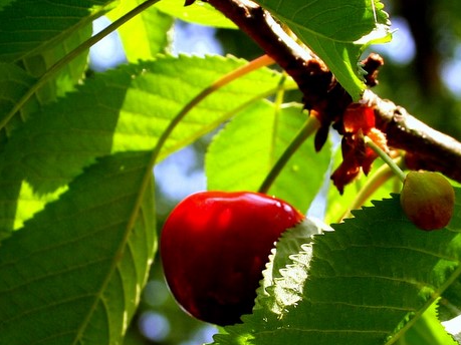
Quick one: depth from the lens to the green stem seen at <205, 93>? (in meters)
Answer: 0.243 m
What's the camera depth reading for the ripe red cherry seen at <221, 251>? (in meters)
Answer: 0.229 m
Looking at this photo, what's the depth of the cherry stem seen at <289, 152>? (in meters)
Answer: 0.243 m
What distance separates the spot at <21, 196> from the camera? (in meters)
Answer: 0.243 m
